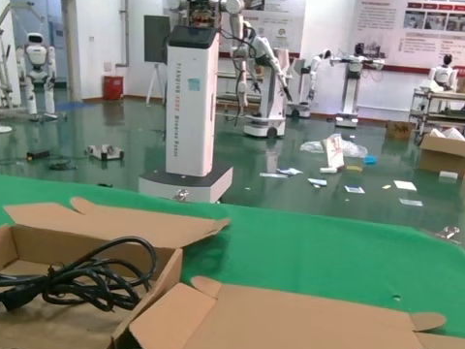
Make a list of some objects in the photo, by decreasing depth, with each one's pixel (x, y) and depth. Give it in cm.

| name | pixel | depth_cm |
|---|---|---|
| white robot | [302, 110] | 695.7 |
| red box | [112, 85] | 688.4 |
| white robot | [347, 117] | 685.3 |
| white robot | [445, 76] | 594.2 |
| white robot | [269, 121] | 549.7 |
| white robot | [42, 56] | 532.9 |
| clear plastic bag | [350, 149] | 489.5 |

